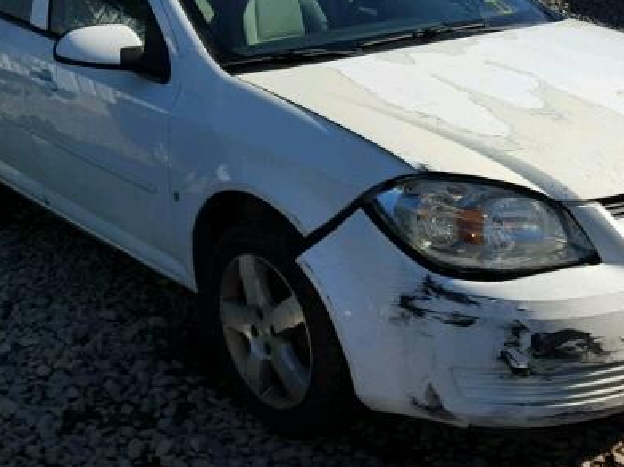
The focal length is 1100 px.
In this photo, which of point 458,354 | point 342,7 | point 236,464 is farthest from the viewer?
point 342,7

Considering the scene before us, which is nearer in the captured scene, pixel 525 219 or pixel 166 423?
pixel 525 219

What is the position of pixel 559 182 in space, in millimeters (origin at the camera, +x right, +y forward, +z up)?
(663, 2926, 137)

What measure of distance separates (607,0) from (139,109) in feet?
27.7

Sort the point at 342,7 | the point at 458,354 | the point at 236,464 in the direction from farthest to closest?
the point at 342,7, the point at 236,464, the point at 458,354

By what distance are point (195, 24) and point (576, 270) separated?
164 centimetres

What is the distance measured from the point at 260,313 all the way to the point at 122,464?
0.64 meters

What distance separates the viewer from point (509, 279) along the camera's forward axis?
285cm

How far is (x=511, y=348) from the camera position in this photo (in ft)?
9.30

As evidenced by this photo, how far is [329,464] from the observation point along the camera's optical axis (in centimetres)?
339

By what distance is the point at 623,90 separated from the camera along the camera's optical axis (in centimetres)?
350

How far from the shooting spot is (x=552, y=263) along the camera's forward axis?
2882 mm

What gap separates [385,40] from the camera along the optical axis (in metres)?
3.90

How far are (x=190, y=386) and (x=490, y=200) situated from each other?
1492 millimetres

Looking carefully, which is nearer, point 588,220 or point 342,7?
point 588,220

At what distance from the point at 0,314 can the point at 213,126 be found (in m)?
1.65

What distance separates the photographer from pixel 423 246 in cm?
292

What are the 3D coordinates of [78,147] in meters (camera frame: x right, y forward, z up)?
(-0.91, 4.34, 0.34)

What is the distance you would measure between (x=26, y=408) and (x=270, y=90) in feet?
4.67

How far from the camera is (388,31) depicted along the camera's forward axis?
3.98 meters

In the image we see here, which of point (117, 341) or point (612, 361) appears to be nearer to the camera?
point (612, 361)

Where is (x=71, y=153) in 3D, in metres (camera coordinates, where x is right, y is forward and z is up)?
(-0.96, 4.43, 0.32)

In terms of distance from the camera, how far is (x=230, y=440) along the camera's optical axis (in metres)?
3.56
